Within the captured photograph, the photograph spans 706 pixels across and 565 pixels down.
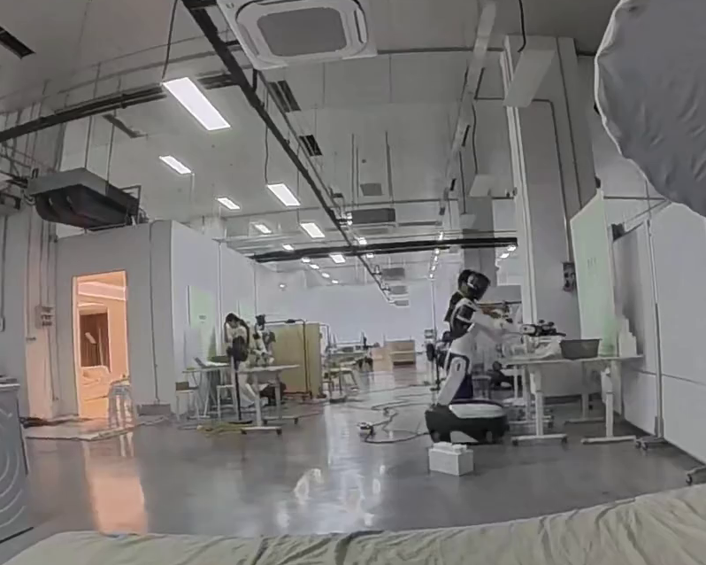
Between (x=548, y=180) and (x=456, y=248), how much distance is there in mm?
2032

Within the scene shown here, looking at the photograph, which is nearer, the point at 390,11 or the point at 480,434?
the point at 480,434

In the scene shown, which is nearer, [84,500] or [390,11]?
[84,500]

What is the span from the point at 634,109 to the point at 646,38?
21.8 cm

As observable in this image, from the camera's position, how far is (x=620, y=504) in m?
1.10

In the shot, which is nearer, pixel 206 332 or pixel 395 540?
pixel 395 540

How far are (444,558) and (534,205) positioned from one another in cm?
591.3

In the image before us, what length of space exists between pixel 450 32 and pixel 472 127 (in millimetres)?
1672

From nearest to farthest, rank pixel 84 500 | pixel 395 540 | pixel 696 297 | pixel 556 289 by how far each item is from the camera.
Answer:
pixel 395 540, pixel 696 297, pixel 84 500, pixel 556 289

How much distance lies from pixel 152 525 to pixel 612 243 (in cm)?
412.4

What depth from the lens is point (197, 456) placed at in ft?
15.02

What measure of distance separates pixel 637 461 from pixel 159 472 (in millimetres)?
3851

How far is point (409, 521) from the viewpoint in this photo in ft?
8.06

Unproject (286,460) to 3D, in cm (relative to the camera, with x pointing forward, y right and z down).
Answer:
(421.1, -61.3, 153.2)

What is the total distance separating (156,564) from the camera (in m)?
0.99

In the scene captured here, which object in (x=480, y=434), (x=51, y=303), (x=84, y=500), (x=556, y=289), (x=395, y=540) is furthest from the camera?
(x=51, y=303)

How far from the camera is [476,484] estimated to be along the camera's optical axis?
2951 millimetres

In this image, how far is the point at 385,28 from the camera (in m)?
6.40

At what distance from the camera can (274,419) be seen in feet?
19.87

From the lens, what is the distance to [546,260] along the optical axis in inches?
237.08

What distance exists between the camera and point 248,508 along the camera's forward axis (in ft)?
9.56

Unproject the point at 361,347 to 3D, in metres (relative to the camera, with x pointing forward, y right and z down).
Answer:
(7.562, 0.120, 0.977)

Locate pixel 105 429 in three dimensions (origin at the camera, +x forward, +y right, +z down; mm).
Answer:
(5984, -3301, 1809)
